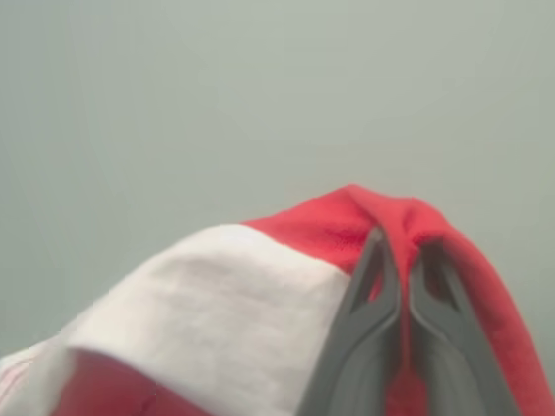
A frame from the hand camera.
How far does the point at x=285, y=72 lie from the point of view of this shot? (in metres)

0.596 metres

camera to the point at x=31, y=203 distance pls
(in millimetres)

717 millimetres

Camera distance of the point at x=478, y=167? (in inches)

22.9 inches

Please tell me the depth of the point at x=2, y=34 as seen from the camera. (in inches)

25.5 inches

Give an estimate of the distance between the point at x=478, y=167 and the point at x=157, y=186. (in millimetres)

407 millimetres

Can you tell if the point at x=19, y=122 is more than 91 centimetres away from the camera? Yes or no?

No

